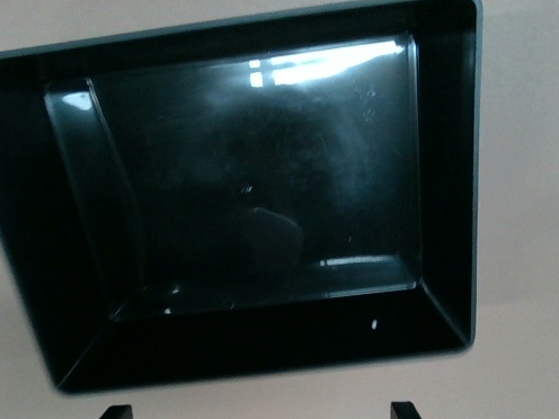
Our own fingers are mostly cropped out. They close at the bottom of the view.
With depth held fixed, what translation aligns the gripper with the box located at (446, 161) in mm? Use signs: + is right and up.

127, 107

Find the depth of the box located at (446, 161). I need it in mm.

319

